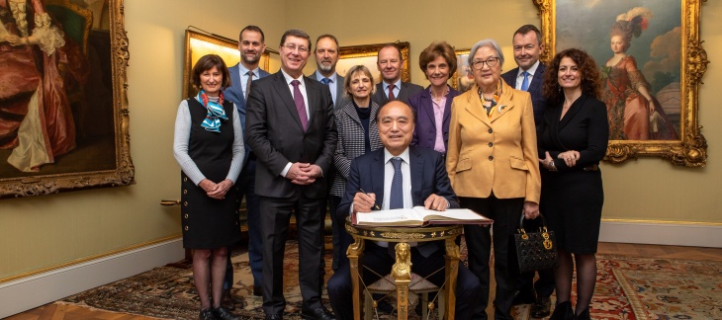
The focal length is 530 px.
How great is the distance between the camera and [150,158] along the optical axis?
18.2 ft

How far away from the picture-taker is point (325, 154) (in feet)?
12.7

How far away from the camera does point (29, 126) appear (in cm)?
429

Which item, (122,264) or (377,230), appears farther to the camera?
(122,264)

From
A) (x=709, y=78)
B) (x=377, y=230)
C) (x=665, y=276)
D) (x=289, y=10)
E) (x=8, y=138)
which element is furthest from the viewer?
(x=289, y=10)

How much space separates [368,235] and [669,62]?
5.77m

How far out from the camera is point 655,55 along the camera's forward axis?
672 cm

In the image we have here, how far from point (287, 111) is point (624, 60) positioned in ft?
16.6

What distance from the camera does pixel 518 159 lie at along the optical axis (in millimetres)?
3389

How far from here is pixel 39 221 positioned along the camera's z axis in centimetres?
443

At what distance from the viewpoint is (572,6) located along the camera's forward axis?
274 inches

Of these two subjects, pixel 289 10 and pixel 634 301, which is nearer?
pixel 634 301

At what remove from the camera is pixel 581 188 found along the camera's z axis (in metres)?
3.46

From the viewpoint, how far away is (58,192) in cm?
451

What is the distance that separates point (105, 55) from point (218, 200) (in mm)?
2193

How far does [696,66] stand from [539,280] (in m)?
4.06

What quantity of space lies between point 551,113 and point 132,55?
398cm

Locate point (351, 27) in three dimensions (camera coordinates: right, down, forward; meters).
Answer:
(-0.14, -1.99, 8.00)

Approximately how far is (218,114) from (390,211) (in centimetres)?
165

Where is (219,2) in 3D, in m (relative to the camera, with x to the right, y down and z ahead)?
(-1.76, -1.96, 6.64)

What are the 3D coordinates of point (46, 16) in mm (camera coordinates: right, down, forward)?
(-2585, -1185, 4398)

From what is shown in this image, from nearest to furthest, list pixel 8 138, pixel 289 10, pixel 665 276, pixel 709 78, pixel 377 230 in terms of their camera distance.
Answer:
pixel 377 230
pixel 8 138
pixel 665 276
pixel 709 78
pixel 289 10
